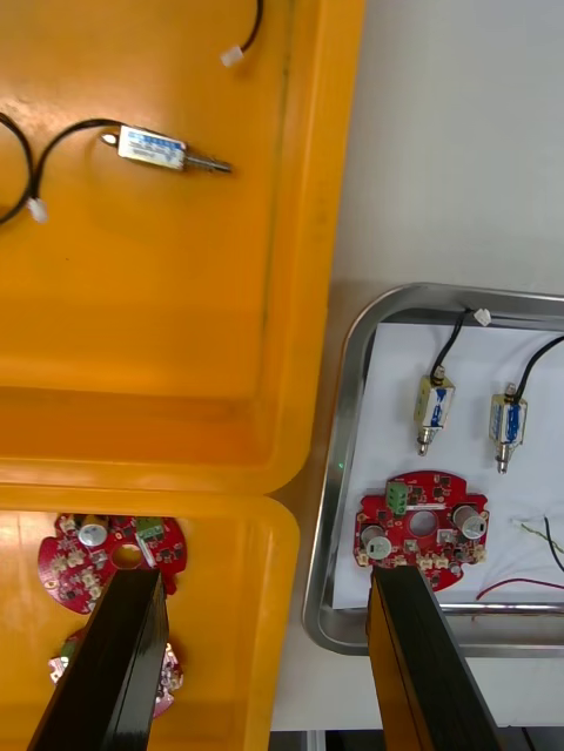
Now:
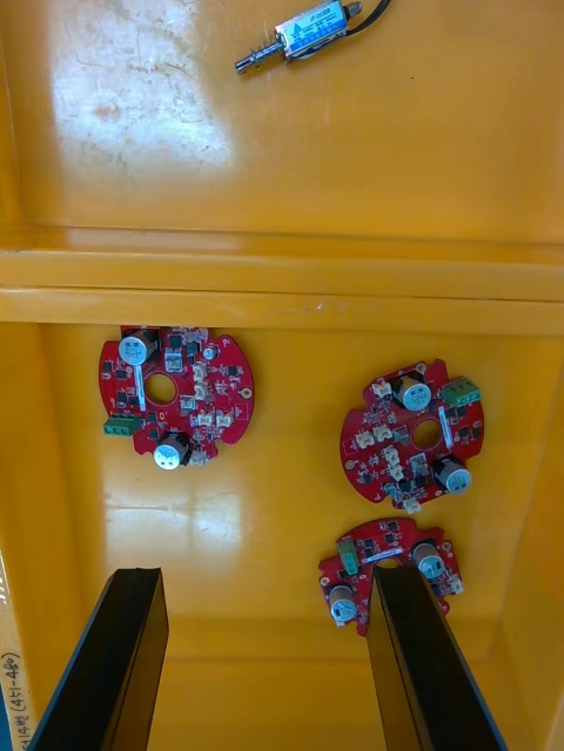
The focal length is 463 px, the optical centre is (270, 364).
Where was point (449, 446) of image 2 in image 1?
[152, 565]
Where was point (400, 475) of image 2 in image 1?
[97, 594]
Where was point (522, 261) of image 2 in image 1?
[118, 452]
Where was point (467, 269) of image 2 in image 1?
[57, 464]
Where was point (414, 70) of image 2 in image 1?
[67, 253]
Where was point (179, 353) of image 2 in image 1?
out of view
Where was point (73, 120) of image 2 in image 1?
out of view
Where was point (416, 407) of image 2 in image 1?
[93, 543]
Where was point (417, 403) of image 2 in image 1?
[93, 539]
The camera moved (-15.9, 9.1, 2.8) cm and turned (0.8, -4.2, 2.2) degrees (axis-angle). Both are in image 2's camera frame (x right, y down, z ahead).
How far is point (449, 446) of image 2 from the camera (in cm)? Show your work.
Match in image 1: (152, 565)
Lens distortion: small
Corrected for the turn = (152, 565) rotated by (-0.8, 4.2, -2.2) degrees = (195, 573)
Shift in x = 195 − 449 = -254 px
Pixels from centre = 195 − 270 = -75 px
Depth = (focal length × move right − pixels from centre × move ahead) / shift = (463 × (-15.9) − (-75) × 2.8) / (-254) = (-7361.7 − (-210)) / (-254) = -7151.7 / (-254) = 28.2 cm
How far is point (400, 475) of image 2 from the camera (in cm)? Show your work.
Match in image 1: (97, 594)
Lens distortion: small
Corrected for the turn = (97, 594) rotated by (-0.8, 4.2, -2.2) degrees = (142, 602)
Shift in x = 142 − 400 = -258 px
Pixels from centre = 142 − 270 = -128 px
Depth = (focal length × move right − pixels from centre × move ahead) / shift = (463 × (-15.9) − (-128) × 2.8) / (-258) = (-7361.7 − (-358.4)) / (-258) = -7003.3 / (-258) = 27.1 cm
